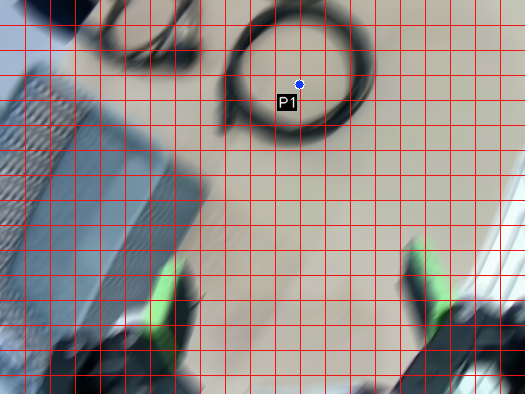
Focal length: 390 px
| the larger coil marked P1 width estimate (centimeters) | 16.2 |
